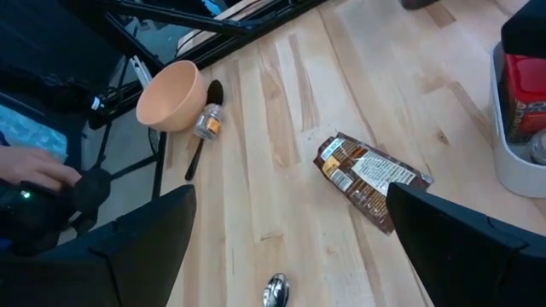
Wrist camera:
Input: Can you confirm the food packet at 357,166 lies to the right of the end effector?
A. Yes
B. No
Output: A
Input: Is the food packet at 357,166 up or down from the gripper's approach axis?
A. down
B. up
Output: A
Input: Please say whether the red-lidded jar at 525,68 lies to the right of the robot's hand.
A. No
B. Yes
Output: B
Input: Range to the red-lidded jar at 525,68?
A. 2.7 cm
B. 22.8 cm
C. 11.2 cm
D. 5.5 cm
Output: B
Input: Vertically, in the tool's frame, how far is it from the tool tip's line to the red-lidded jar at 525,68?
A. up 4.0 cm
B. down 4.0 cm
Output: A
